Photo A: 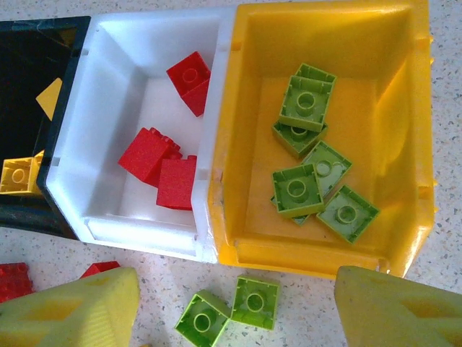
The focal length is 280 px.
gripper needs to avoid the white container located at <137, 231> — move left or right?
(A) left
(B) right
(B)
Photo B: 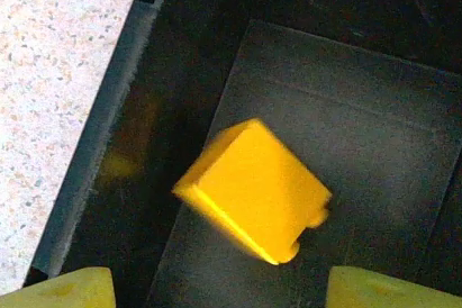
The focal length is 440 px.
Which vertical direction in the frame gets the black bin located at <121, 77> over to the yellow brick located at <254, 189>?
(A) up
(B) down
(B)
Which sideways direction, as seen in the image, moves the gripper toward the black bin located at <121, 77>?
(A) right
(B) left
(B)
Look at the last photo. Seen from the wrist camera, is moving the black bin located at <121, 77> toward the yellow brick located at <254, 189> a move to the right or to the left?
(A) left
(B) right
(B)
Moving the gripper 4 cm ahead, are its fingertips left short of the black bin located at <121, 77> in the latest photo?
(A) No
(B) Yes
(B)
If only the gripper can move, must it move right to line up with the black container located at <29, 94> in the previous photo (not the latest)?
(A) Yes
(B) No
(B)
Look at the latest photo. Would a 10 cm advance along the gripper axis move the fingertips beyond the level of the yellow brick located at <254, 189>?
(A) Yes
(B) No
(A)
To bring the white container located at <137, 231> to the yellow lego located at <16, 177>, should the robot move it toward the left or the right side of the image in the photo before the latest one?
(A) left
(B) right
(A)
